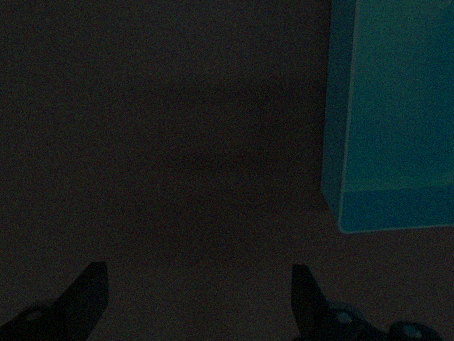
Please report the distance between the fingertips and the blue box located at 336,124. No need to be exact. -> 0.31 m
